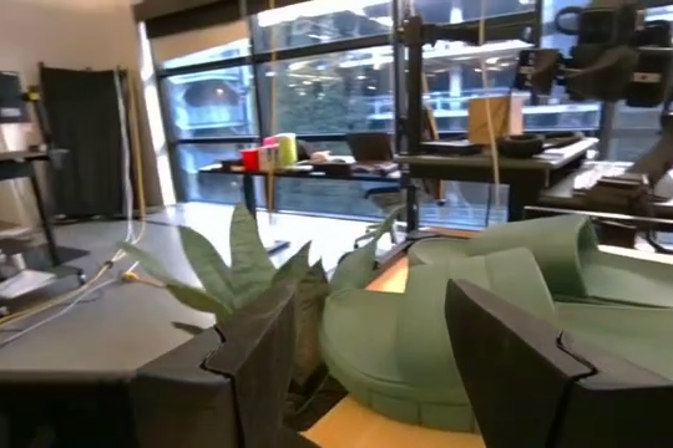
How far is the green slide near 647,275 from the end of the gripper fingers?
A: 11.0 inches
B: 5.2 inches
A: 11.0 inches
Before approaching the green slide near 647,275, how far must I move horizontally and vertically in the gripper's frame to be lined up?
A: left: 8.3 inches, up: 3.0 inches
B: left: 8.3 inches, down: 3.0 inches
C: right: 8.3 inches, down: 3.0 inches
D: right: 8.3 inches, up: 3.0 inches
C: right: 8.3 inches, down: 3.0 inches
